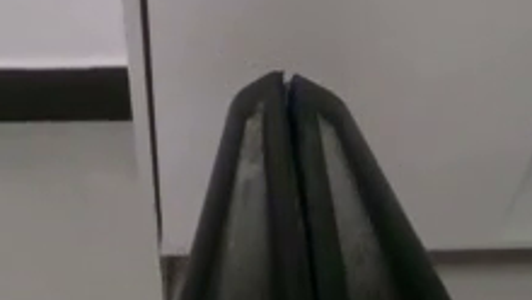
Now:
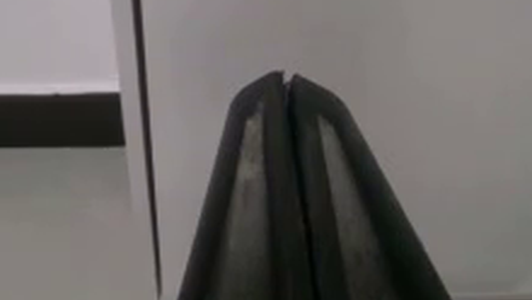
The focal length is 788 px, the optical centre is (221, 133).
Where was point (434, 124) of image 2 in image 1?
[412, 65]
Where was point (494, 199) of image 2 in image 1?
[470, 141]
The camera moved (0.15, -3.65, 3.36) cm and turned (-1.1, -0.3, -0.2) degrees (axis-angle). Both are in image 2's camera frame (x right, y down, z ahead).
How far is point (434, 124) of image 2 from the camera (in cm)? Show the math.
In image 1: (412, 65)
Lens distortion: small
Without the rotation = (412, 65) rotated by (1.1, 0.3, 0.2) degrees = (417, 50)
Disparity in y = 50 - 124 = -74 px
Pixels from centre = 50 - 133 = -83 px
Depth = (focal length * move down - pixels from centre * move ahead) / disparity = (788 * (-3.65) - (-83) * 3.36) / (-74) = (-2876.2 - (-278.88)) / (-74) = -2597.32 / (-74) = 35.1 cm
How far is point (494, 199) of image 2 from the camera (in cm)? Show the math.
In image 1: (470, 141)
Lens distortion: small
Without the rotation = (470, 141) rotated by (1.1, 0.3, 0.2) degrees = (475, 127)
Disparity in y = 127 - 199 = -72 px
Pixels from centre = 127 - 133 = -6 px
Depth = (focal length * move down - pixels from centre * move ahead) / disparity = (788 * (-3.65) - (-6) * 3.36) / (-72) = (-2876.2 - (-20.16)) / (-72) = -2856.04 / (-72) = 39.7 cm
